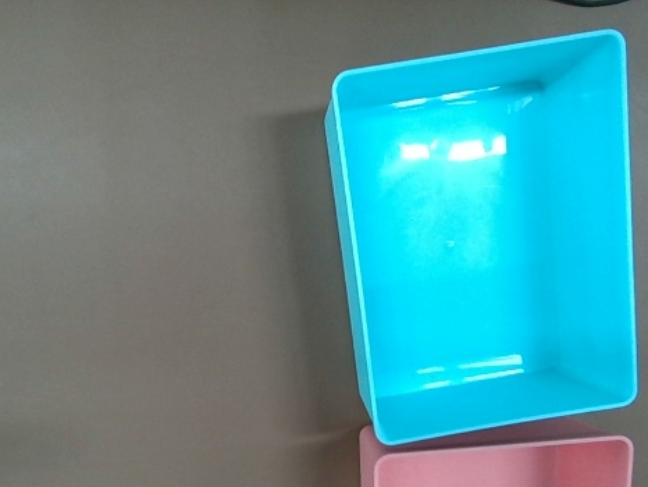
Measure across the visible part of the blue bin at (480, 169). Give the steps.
Real span ≈ 31.6 cm
Edge pixels: (470, 52), (519, 422)
Span in pixels = √((519 − 470)² + (422 − 52)²) = 373 px
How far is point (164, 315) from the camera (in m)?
0.551
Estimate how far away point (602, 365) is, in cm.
50.0
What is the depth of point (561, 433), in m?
0.505
